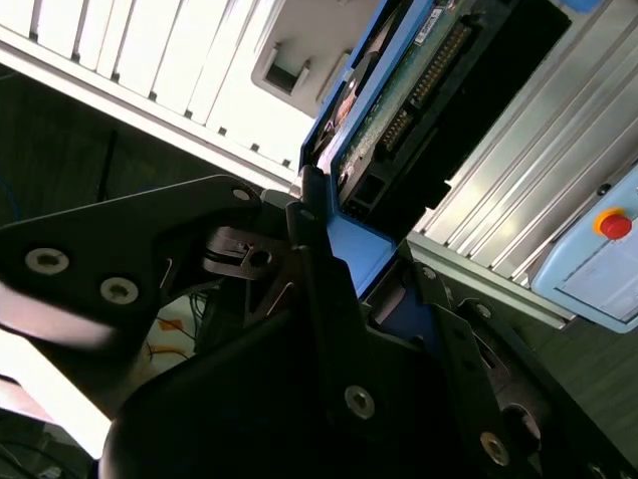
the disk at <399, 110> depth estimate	4.8 inches
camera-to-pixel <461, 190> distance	19.2 inches
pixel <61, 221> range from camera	3.0 inches
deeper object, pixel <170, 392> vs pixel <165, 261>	Pixel <165, 261>
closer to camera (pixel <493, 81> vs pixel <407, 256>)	Pixel <493, 81>
